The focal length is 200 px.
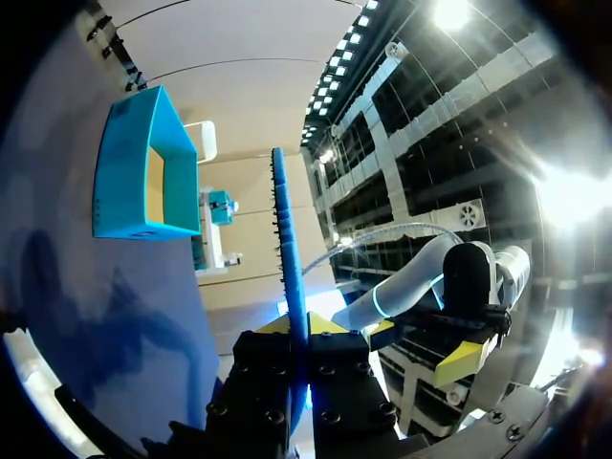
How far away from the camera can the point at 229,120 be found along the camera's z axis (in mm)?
1975

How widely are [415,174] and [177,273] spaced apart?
4.845 m

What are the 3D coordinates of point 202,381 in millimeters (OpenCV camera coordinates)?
(-388, 560, 549)

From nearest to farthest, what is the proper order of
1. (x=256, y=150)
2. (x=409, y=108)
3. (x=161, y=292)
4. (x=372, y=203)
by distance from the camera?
(x=161, y=292)
(x=256, y=150)
(x=409, y=108)
(x=372, y=203)

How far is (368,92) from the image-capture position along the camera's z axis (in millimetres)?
4387

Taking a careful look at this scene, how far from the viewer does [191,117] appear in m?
1.711

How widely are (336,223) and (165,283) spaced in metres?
6.841

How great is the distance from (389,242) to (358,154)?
9.008ft

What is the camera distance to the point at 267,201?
2443mm

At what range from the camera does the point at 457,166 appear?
3.007 meters

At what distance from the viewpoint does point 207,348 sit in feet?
2.503

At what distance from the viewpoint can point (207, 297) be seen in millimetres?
1952

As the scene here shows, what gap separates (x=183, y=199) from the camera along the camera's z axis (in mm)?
588

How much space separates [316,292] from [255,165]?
1778mm

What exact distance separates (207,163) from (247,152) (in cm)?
59.5

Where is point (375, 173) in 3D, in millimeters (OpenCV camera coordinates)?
(1965, -1674, 5162)

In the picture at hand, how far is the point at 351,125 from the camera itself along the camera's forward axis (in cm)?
548.6

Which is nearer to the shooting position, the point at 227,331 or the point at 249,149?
the point at 227,331

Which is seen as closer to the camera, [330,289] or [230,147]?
[330,289]

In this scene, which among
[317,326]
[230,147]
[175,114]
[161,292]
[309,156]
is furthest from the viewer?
[309,156]

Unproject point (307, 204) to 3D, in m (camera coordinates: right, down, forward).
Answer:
(0.044, -0.384, 2.558)

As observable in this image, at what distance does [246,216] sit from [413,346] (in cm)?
514.7
